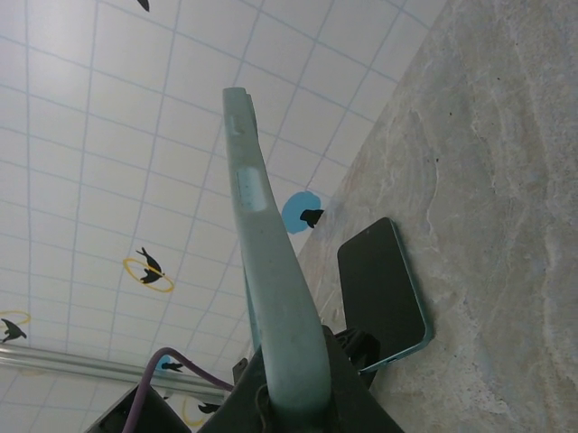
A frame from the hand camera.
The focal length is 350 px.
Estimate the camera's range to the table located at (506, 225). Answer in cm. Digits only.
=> 23
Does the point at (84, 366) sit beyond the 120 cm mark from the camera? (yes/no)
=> No.
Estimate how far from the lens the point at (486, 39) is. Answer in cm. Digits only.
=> 31
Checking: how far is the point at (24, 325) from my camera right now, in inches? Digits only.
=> 29
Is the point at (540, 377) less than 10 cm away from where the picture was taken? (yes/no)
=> No.
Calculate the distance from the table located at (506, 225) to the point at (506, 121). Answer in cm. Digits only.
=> 8
